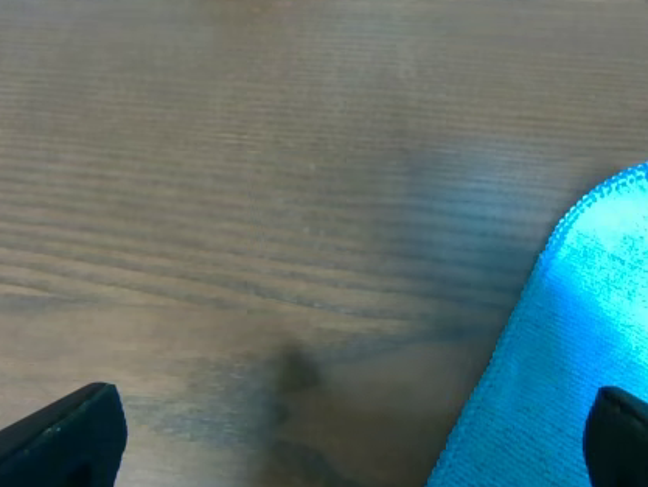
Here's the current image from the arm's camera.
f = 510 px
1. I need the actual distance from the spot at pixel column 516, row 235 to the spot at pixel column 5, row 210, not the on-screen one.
Roughly 21.1 centimetres.
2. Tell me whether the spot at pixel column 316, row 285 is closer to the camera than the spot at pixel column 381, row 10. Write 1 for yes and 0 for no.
1
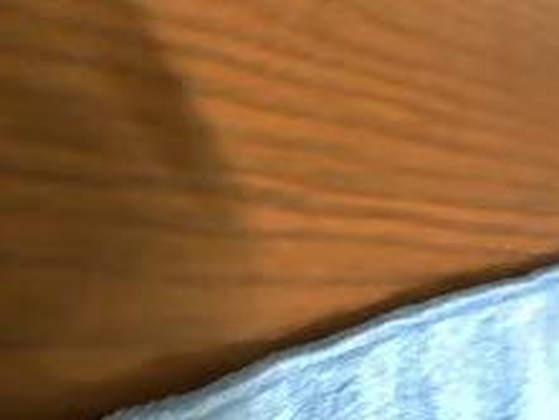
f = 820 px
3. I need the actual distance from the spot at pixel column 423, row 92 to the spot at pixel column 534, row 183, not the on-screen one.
Roughly 6.5 centimetres.
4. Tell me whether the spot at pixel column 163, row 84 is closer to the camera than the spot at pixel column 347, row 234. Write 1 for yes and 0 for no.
1
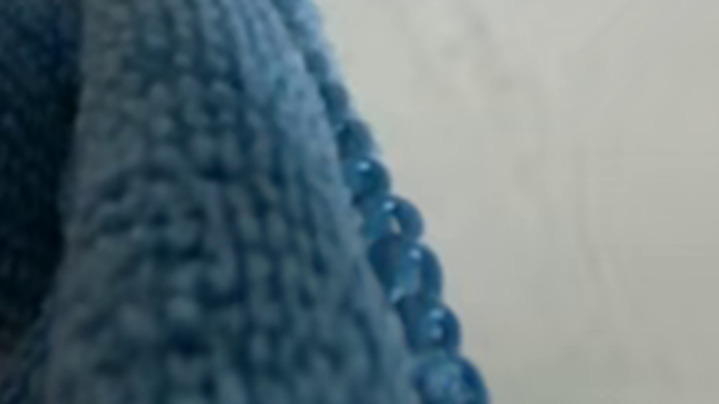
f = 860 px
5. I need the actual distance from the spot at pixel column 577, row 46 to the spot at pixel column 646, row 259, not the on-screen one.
Roughly 19.8 centimetres.
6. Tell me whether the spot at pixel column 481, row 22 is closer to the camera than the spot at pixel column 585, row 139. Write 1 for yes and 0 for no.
1
